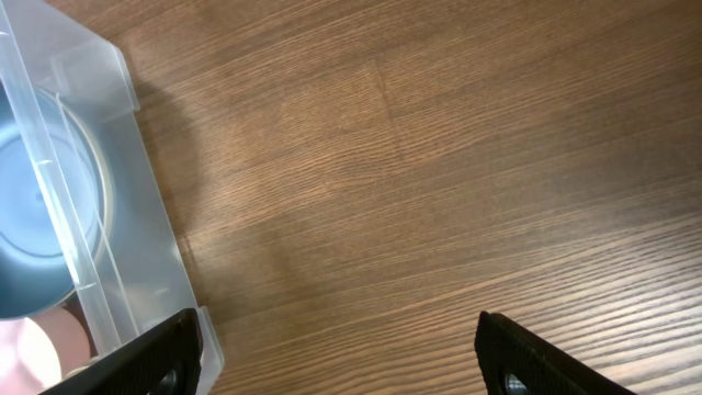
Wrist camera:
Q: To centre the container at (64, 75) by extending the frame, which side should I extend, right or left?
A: left
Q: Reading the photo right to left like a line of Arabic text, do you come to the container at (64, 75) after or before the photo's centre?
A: after
